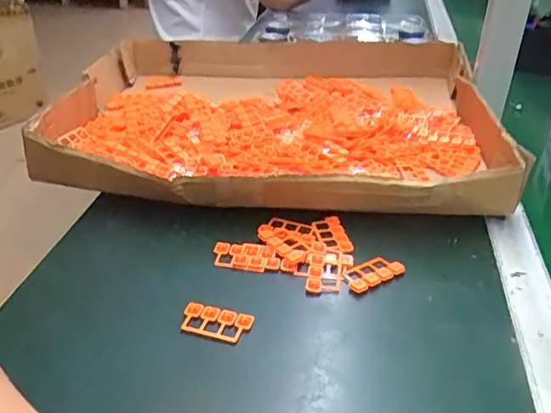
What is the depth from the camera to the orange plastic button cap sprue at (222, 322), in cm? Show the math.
Edge pixels: (182, 314), (251, 329)
Physical size parallel to the image plane ≈ 5.4 cm
Size in pixels = √((251 − 182)² + (329 − 314)²) = 71 px
Focal length ≈ 530 px
Depth = focal length × physical size / size in pixels = 530 × 5.4 / 71 = 40.3 cm
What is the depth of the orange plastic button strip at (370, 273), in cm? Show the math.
Edge pixels: (348, 289), (402, 263)
Physical size parallel to the image plane ≈ 5.1 cm
Size in pixels = √((402 − 348)² + (289 − 263)²) = 60 px
Depth = focal length × physical size / size in pixels = 530 × 5.1 / 60 = 45.0 cm
